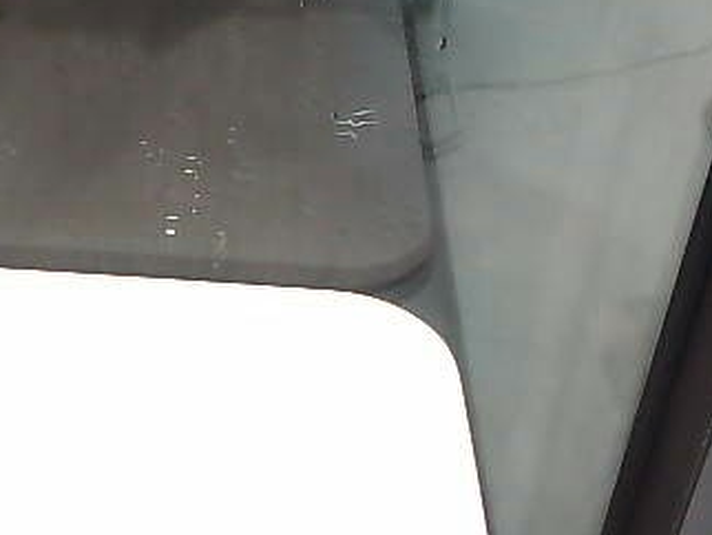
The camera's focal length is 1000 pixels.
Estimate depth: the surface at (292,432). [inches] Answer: It's roughly 14.4in from the lens.
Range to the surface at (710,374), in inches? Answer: Roughly 17.5in.
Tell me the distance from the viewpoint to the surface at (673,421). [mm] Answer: 480mm.
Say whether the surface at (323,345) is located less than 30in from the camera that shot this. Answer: Yep
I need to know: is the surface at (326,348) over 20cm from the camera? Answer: Yep
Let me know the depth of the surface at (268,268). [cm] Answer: The depth is 44.9cm.
